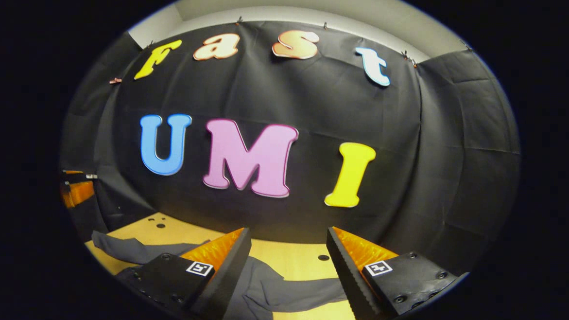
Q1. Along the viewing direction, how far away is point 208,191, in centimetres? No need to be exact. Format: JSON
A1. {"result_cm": 59}

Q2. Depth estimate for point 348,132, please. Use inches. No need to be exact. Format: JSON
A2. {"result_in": 22}

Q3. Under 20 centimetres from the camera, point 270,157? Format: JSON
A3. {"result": false}

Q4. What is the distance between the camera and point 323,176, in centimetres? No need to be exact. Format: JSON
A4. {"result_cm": 59}

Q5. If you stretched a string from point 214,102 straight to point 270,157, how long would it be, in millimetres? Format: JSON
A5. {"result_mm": 345}

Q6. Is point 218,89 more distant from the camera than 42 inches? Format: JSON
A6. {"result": false}

